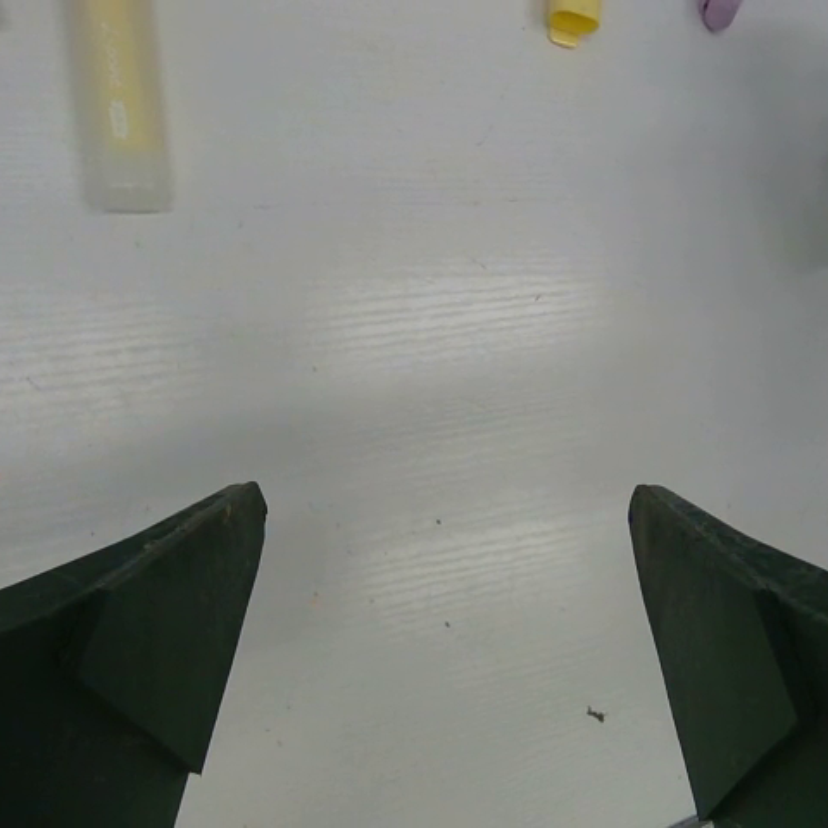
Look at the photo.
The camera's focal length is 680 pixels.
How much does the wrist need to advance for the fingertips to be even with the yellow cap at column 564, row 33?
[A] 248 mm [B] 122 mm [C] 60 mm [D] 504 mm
[A] 248 mm
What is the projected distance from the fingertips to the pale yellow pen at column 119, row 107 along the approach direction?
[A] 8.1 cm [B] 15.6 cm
[B] 15.6 cm
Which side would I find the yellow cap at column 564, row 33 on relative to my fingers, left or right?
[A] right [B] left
[A] right
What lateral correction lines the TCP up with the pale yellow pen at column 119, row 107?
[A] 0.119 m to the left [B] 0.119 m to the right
[A] 0.119 m to the left
